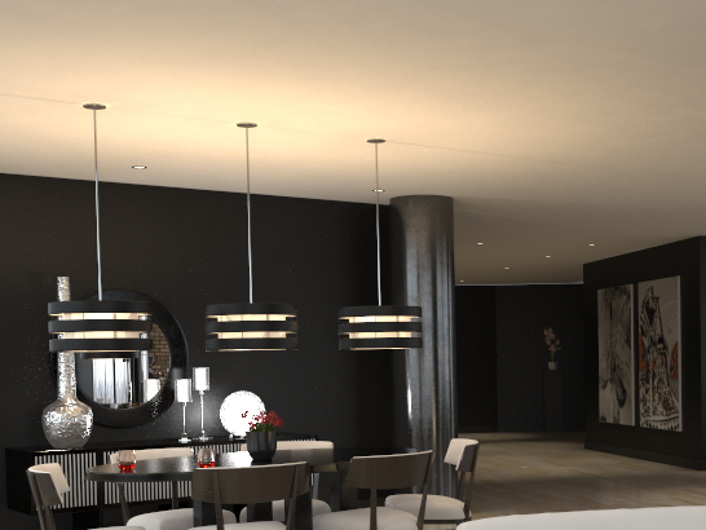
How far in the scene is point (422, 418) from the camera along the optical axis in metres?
9.58

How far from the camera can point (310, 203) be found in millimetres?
9911

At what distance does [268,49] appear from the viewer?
17.5 ft

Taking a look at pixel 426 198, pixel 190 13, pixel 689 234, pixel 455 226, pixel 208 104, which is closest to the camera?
pixel 190 13

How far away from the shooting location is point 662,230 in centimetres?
1253

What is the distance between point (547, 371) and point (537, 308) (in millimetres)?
1214

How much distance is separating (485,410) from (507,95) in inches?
599

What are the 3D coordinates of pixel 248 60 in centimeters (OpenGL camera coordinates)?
(-47, 93, -551)

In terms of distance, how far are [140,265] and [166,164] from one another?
43.4 inches

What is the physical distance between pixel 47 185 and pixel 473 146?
3.23 metres

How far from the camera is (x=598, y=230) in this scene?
40.9 ft

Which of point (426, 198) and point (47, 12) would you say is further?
point (426, 198)

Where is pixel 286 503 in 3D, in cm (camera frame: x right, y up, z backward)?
(-39, -139, -660)

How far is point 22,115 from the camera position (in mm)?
6707

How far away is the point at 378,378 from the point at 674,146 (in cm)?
363

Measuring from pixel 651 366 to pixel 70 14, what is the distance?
424 inches

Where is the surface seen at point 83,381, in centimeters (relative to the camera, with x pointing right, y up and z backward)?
(-200, -88, -872)

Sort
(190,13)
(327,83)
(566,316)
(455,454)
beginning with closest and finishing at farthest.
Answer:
(190,13) < (327,83) < (455,454) < (566,316)

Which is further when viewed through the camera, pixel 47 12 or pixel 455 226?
pixel 455 226

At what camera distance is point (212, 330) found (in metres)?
6.65

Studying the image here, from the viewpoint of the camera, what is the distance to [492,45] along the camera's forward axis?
5.24 m

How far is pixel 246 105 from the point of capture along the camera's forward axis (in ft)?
21.1

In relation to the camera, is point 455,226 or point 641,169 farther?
point 455,226
